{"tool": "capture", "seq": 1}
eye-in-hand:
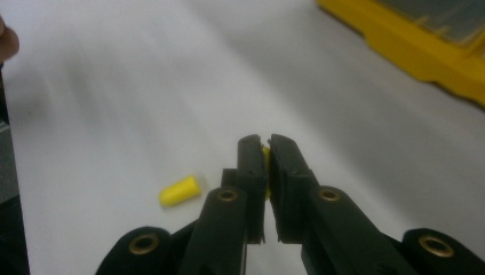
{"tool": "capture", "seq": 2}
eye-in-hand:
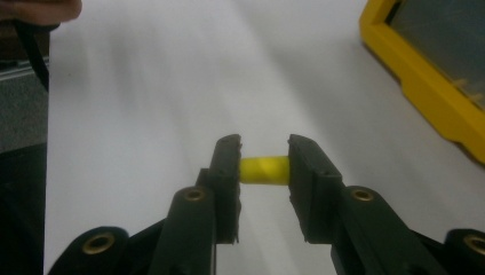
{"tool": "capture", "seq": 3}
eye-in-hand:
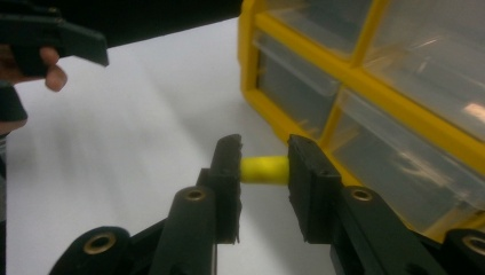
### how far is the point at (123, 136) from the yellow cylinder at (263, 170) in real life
253 mm

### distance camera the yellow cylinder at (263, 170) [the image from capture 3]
88 mm

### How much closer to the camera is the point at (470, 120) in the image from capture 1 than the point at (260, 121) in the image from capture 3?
156 mm

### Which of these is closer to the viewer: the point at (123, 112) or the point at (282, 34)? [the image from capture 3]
the point at (282, 34)

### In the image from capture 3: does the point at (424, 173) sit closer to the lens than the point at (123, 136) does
yep

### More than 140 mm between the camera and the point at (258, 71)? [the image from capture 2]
yep

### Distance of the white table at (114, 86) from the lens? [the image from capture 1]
205 mm

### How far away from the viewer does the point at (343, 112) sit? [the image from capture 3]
219 mm

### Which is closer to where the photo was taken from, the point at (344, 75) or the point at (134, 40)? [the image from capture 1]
the point at (344, 75)

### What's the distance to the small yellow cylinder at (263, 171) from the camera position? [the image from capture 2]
84 mm

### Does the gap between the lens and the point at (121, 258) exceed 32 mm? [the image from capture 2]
yep

